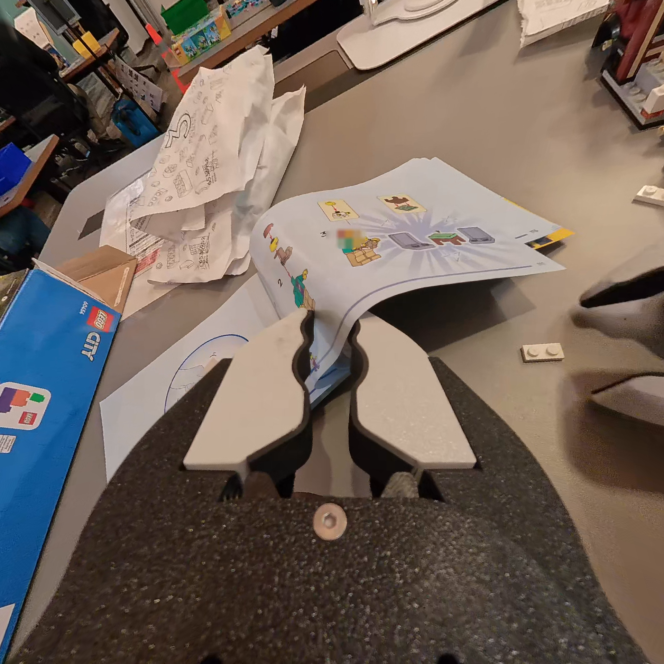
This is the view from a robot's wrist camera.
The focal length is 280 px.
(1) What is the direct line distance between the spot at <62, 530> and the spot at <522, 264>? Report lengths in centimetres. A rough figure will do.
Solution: 33
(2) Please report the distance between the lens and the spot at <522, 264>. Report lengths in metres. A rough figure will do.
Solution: 0.13
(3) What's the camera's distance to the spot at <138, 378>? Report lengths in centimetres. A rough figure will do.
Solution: 23
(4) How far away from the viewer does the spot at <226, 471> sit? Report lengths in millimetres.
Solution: 62
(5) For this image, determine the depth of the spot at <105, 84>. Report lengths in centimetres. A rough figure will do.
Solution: 410
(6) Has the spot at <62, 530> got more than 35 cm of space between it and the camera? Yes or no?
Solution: No.
